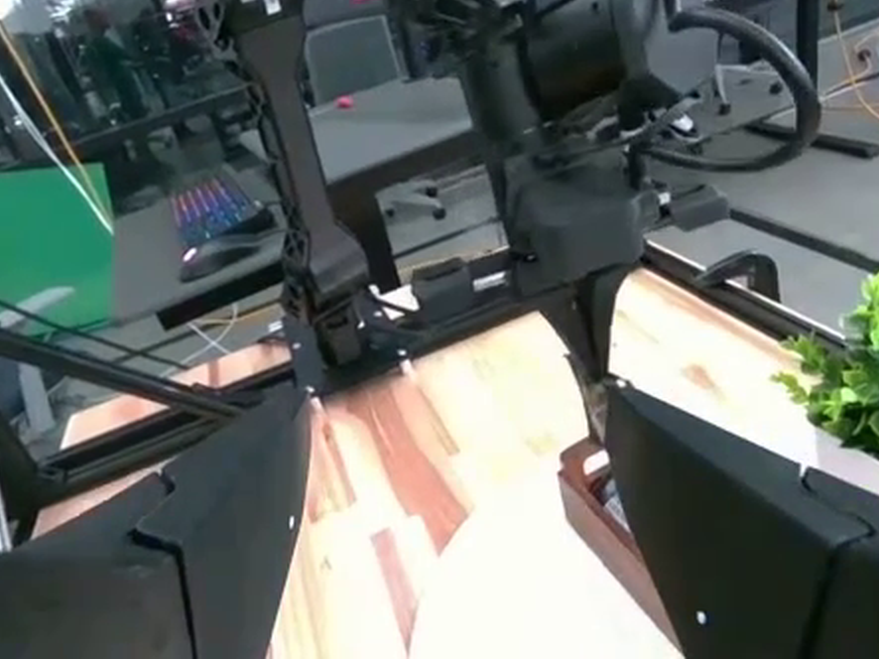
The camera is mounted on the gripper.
The lateral move that lines the hand up with the brown tray at x=606, y=536 is 115 mm to the right.
For the arm to point straight at the brown tray at x=606, y=536, its up/down shift in the gripper's own frame is 232 mm down.
The forward offset of the brown tray at x=606, y=536 from the gripper's fingertips along the gripper's axis is 241 mm.
